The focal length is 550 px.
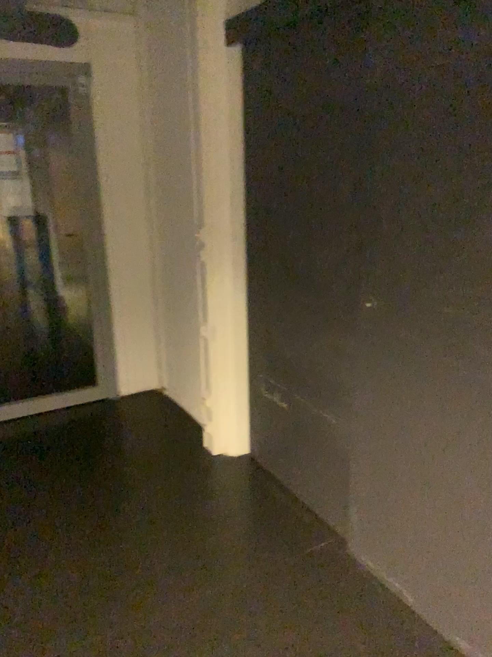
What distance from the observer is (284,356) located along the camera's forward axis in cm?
248

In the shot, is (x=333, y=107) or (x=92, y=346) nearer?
(x=333, y=107)

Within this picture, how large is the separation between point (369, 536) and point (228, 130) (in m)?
1.82

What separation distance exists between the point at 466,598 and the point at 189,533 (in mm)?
1128

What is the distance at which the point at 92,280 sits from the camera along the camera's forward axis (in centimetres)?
355

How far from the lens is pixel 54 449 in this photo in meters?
3.07

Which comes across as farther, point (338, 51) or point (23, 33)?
point (23, 33)

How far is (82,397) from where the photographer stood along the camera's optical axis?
3.69 m

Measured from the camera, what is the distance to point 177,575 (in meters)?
2.10

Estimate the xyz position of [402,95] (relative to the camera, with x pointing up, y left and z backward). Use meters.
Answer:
(0.66, -0.46, -1.60)

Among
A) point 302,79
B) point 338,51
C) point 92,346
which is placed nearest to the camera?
point 338,51

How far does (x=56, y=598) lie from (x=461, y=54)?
2187mm

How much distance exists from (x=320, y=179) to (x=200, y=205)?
2.65 feet

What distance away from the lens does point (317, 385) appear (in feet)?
7.45

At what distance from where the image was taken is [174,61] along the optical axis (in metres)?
2.85

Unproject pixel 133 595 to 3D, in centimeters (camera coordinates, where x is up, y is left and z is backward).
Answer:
(-100, 41, -201)

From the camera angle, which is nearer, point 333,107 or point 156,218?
point 333,107

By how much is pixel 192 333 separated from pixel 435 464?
1.76m

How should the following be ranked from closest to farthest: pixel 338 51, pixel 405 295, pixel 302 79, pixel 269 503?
1. pixel 405 295
2. pixel 338 51
3. pixel 302 79
4. pixel 269 503

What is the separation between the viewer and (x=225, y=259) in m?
2.66

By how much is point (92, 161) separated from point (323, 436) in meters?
2.17

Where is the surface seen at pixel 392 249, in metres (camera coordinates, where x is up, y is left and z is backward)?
(0.23, -0.46, -1.73)

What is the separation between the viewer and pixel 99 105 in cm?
328
